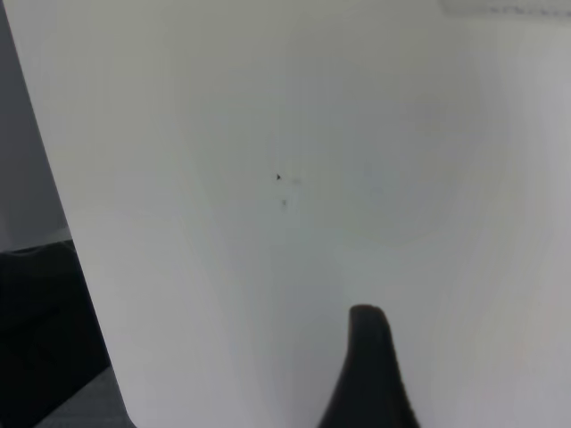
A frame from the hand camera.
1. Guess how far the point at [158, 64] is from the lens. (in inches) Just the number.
17.7
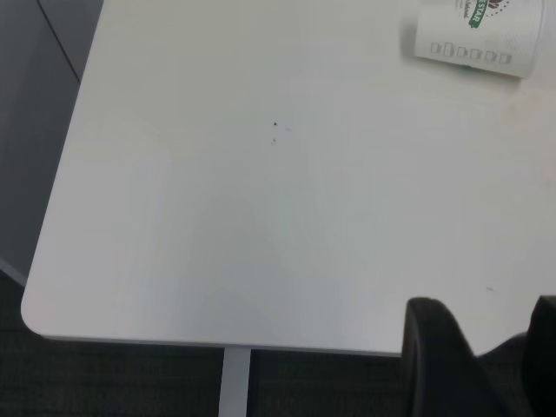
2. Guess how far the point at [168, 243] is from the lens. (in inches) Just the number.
20.1
